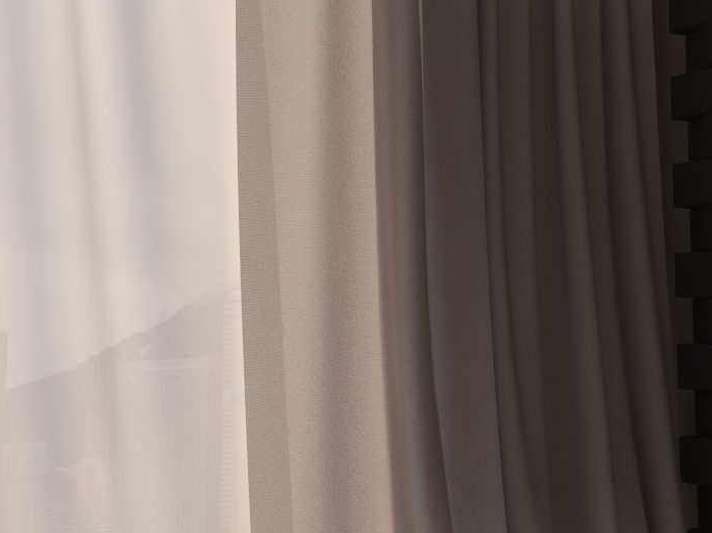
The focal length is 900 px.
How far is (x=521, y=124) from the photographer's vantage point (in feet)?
5.97

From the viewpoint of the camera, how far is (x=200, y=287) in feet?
5.08

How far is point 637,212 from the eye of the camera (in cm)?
190

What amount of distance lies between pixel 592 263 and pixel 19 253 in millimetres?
1021

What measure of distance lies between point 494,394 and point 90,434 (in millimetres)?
691

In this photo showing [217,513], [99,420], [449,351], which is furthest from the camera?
[449,351]

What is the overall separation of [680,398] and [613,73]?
2.52ft

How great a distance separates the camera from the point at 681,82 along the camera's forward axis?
6.20ft

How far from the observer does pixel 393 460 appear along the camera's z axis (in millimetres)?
1671

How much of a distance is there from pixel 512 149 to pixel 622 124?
31cm

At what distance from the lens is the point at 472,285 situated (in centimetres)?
170

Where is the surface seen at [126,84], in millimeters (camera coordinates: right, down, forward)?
(-365, -297, 1539)

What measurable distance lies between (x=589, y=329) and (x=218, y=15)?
2.96 ft

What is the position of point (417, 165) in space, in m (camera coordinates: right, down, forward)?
(0.11, -0.18, 1.62)

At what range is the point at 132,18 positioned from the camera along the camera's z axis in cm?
153

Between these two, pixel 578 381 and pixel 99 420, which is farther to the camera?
pixel 578 381

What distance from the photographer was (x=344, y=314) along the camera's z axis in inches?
62.8

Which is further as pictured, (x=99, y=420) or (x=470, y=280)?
(x=470, y=280)

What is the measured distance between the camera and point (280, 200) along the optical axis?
160 centimetres

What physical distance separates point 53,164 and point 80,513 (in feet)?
1.70

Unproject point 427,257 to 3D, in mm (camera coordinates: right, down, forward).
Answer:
(134, -17, 1695)

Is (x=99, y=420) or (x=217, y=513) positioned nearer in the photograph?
(x=99, y=420)

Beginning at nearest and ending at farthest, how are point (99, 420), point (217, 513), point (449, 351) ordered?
point (99, 420)
point (217, 513)
point (449, 351)
